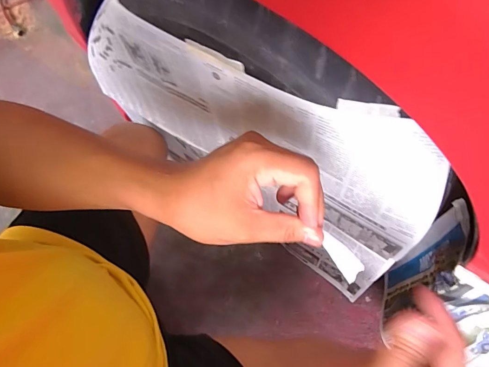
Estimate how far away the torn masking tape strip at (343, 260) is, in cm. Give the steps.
Endpoints: (323, 230), (356, 277)
Real size ≈ 4.6 cm
Size in the image = √((356 − 323)² + (277 − 230)²) = 57 px
Focal length ≈ 340 px
Distance from the camera = focal length × real size / size in the image = 340 × 4.6 / 57 = 27.4 cm
